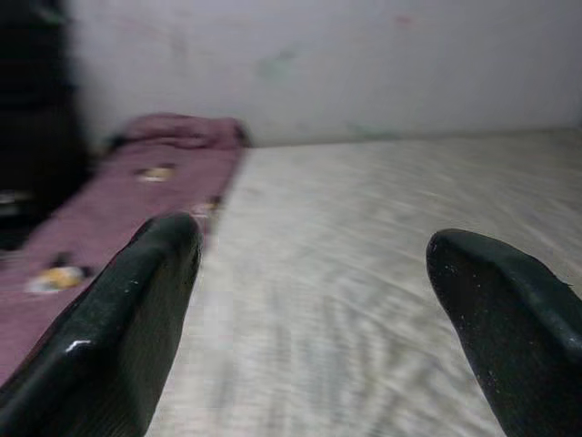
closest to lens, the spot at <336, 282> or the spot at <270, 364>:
The spot at <270, 364>.
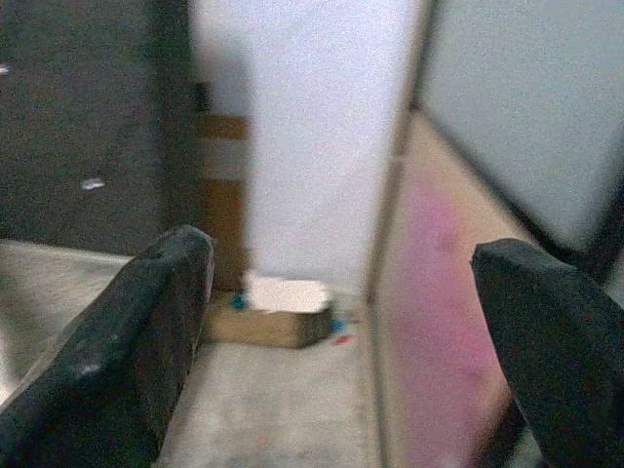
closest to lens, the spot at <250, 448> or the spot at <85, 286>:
The spot at <85, 286>.
